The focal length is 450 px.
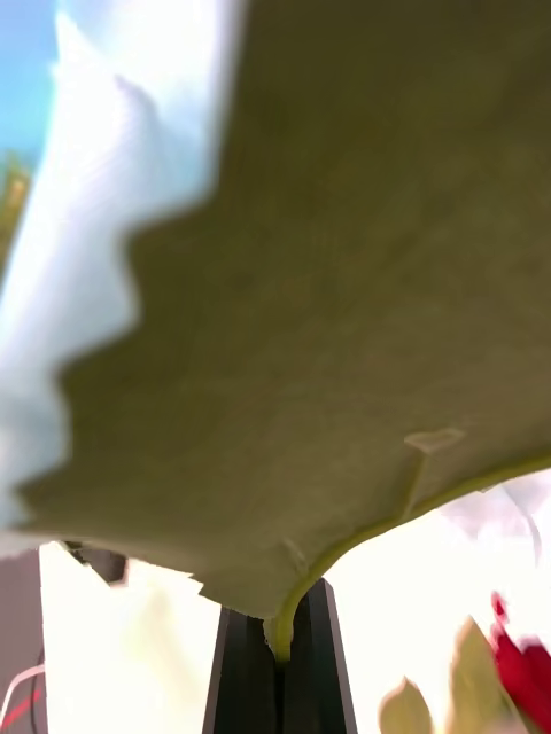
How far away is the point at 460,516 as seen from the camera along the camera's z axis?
1.353 feet

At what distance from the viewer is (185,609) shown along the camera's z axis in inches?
18.90

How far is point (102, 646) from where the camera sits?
0.49m

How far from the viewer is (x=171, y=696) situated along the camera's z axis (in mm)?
411

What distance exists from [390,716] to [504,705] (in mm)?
88

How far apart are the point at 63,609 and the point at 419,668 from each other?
0.45m

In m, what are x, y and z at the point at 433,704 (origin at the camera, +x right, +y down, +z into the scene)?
(0.115, 0.236, 0.312)

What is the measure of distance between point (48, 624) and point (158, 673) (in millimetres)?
216

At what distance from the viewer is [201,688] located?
1.321 feet

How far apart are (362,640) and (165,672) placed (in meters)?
0.20

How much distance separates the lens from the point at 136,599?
52.6cm

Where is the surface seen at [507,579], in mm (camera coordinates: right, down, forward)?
(188, 167, 352)

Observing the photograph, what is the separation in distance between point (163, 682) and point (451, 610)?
0.908 feet

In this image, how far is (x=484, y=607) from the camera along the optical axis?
344mm

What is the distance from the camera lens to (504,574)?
356 millimetres

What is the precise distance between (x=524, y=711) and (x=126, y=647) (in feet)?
1.27

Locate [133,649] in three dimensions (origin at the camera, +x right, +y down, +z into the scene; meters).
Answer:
(-0.143, 0.297, 0.471)

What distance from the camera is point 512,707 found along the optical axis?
0.860 ft
